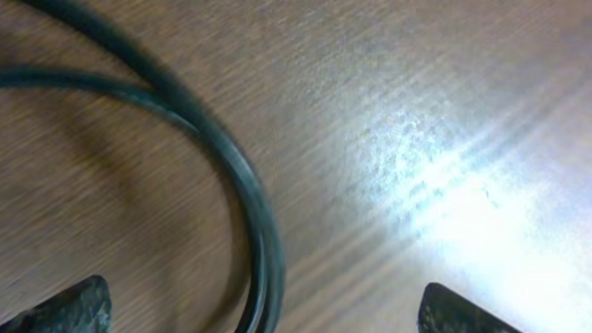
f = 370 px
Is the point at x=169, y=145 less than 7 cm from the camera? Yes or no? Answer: No.
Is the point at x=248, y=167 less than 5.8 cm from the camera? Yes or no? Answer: No.
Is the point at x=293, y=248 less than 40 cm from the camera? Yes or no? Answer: Yes.
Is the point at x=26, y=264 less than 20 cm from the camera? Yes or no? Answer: Yes.
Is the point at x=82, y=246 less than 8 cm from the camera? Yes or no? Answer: No.
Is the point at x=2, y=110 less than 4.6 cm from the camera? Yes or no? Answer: No.
